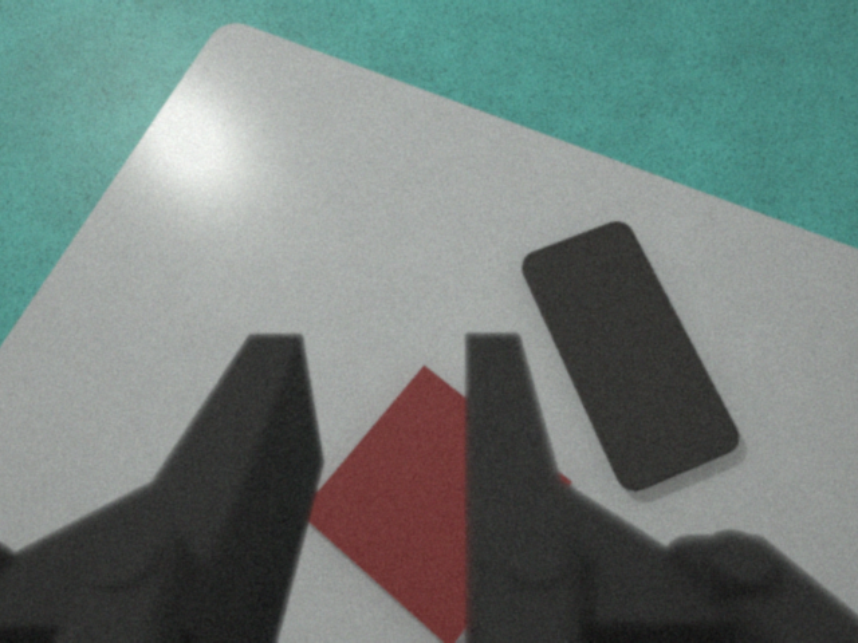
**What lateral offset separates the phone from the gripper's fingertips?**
102 mm right

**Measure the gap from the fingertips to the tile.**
About 265 mm

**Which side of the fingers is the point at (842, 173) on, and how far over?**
247 mm right

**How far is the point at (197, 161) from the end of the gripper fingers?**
About 377 mm

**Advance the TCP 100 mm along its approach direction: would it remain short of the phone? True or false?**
True

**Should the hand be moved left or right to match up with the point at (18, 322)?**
Left

